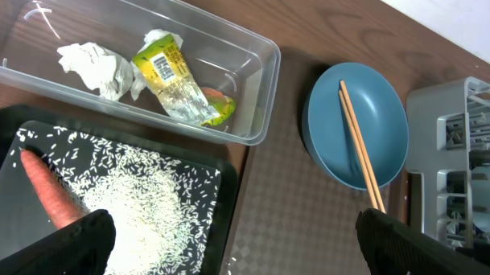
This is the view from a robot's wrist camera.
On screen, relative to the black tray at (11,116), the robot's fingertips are lower.
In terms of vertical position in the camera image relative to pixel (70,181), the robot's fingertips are further down.
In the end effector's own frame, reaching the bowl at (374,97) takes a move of 24.7 centimetres to the right, 7.7 centimetres down and 36.7 centimetres forward.
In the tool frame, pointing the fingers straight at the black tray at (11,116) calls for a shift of 25.2 centimetres to the left and 4.3 centimetres down.
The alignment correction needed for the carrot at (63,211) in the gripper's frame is 18.2 centimetres to the left and 12.8 centimetres down.
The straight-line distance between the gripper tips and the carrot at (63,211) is 26.3 centimetres.
